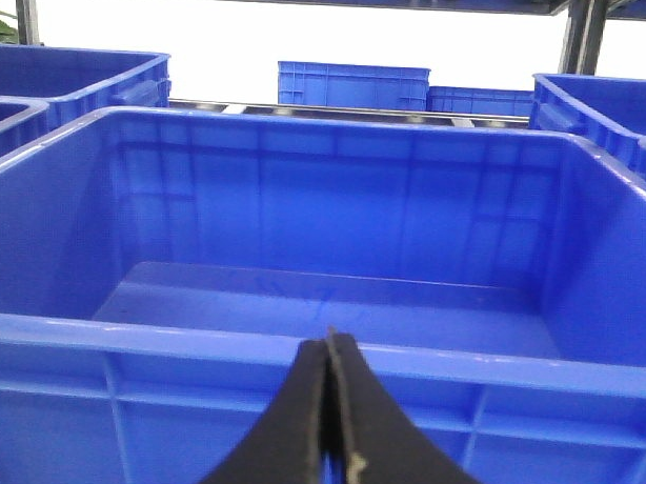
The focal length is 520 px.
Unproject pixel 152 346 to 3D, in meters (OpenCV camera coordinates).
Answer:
(-0.061, 0.037, 0.186)

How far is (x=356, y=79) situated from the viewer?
1.452 meters

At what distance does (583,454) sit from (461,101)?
166.7cm

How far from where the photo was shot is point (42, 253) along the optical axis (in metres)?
0.374

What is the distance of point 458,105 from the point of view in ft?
5.700

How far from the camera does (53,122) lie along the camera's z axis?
481 millimetres

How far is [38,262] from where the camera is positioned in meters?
0.370

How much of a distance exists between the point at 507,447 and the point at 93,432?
0.540 ft

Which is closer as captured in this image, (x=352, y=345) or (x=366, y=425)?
(x=366, y=425)

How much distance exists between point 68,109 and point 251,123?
188mm

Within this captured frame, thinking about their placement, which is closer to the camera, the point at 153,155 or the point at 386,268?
the point at 153,155

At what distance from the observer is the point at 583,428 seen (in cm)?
19.5

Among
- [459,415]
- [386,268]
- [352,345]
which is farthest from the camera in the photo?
[386,268]

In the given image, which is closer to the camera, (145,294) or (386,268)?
(145,294)

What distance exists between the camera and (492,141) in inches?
17.94

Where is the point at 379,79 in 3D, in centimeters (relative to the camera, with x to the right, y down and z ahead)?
(15.7, -45.4, 144.7)

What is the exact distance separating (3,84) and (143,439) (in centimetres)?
78.7

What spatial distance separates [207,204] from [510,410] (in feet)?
1.217

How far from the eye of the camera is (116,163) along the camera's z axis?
0.476m

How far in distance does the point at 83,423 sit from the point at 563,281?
38.1 cm

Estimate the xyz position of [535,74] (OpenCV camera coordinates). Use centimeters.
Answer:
(29.7, -23.5, 73.2)

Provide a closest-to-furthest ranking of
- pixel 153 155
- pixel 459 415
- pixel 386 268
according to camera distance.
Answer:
pixel 459 415
pixel 153 155
pixel 386 268

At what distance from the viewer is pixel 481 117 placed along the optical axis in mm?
1116
